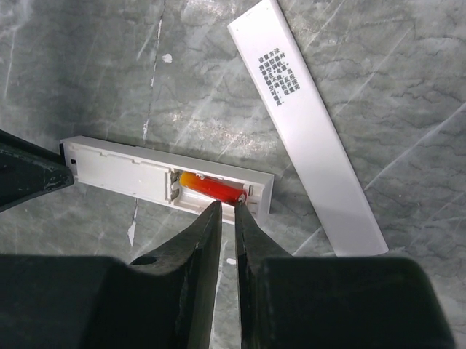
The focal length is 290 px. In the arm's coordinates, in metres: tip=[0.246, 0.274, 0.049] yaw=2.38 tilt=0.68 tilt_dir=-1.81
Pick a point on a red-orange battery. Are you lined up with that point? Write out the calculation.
Red-orange battery: at (209, 187)
Spot straight below the gripper: (230, 206)
Gap right in the picture ~ -0.015 m
Gap up in the picture ~ 0.007 m
Picture right, in the arm's axes = (cos(yaw), sin(yaw)) = (cos(2.38), sin(2.38)) = (-0.724, 0.690)
Picture up, in the arm's axes = (-sin(yaw), cos(yaw)) = (-0.690, -0.724)
Move = gap right * picture right + gap up * picture up = -0.015 * (-0.724, 0.690) + 0.007 * (-0.690, -0.724) = (0.006, -0.015) m
Target = tip + move = (0.246, 0.274) + (0.006, -0.015) = (0.252, 0.259) m
Distance to move = sqrt(0.006**2 + (-0.015)**2) = 0.016 m
Lined up (within 0.02 m)? 0.016 < 0.02, so yes
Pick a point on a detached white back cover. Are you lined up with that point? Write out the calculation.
Detached white back cover: at (261, 33)
Spot straight below the gripper: (230, 206)
Gap right in the picture ~ 0.006 m
Gap up in the picture ~ 0.088 m
Picture right, in the arm's axes = (cos(yaw), sin(yaw)) = (cos(2.38), sin(2.38)) = (-0.724, 0.690)
Picture up, in the arm's axes = (-sin(yaw), cos(yaw)) = (-0.690, -0.724)
Move = gap right * picture right + gap up * picture up = 0.006 * (-0.724, 0.690) + 0.088 * (-0.690, -0.724) = (-0.065, -0.060) m
Target = tip + move = (0.246, 0.274) + (-0.065, -0.060) = (0.181, 0.214) m
Distance to move = sqrt((-0.065)**2 + (-0.060)**2) = 0.088 m
Lined up (within 0.02 m)? 0.088 >= 0.02, so no
